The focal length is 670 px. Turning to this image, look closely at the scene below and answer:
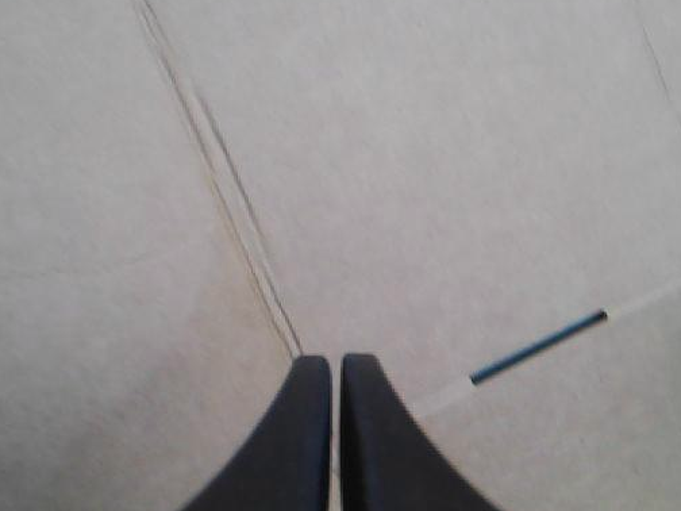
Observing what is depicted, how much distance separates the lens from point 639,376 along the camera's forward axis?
0.26m

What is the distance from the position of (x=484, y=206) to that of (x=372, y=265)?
4.8 centimetres

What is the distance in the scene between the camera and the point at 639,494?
0.865ft

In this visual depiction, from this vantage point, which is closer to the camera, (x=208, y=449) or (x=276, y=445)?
(x=276, y=445)

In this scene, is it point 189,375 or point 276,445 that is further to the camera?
point 189,375

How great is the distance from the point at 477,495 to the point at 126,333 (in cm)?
16.4

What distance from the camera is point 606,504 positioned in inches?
10.24

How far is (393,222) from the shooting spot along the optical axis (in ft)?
0.79

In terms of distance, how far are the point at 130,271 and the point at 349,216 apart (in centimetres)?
7.6

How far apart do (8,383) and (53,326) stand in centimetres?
2.1

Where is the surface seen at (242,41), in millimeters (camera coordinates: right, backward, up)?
(-33, -225, 73)

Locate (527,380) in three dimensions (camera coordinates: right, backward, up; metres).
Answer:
(0.070, -0.252, -0.046)

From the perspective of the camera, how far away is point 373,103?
237 mm

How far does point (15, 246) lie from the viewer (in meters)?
0.21

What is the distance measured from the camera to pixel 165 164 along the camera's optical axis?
0.721ft

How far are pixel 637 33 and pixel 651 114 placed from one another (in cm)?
3.2

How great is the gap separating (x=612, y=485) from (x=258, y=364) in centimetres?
14.4

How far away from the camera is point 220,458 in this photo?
225 mm

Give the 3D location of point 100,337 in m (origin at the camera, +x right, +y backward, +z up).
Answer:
(-0.077, -0.215, -0.026)

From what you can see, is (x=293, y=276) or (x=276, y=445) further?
(x=293, y=276)

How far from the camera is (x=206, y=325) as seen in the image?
0.22 meters
